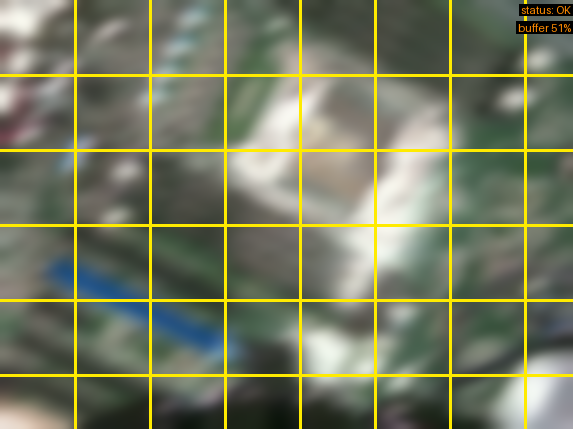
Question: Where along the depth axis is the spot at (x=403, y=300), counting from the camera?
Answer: Its depth is about 10.3 inches.

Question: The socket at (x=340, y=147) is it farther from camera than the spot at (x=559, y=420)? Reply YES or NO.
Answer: NO

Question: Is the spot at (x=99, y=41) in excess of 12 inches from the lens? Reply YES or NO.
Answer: NO

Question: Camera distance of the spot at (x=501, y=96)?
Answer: About 9.6 inches.

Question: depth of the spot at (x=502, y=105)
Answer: About 9.6 inches from the camera.

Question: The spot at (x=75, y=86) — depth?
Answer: About 9.1 inches from the camera.

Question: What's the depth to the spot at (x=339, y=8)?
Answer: Estimated at 9.5 inches.

